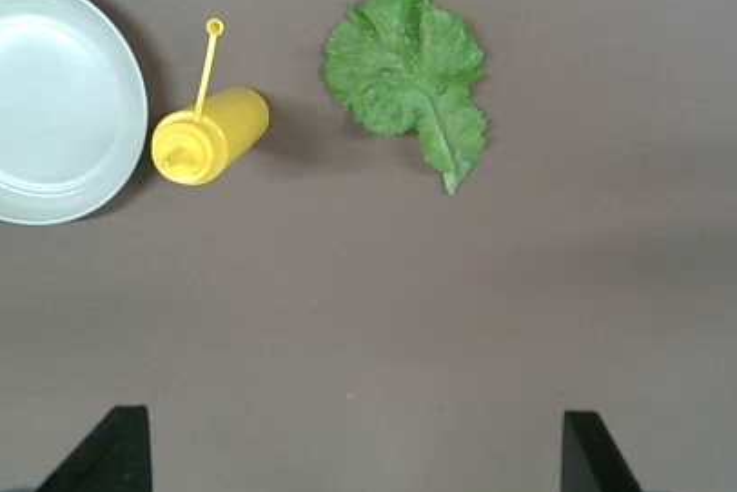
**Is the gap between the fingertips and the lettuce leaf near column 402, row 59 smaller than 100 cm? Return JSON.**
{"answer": true}

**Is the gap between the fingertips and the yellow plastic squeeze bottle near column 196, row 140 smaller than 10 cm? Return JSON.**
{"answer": false}

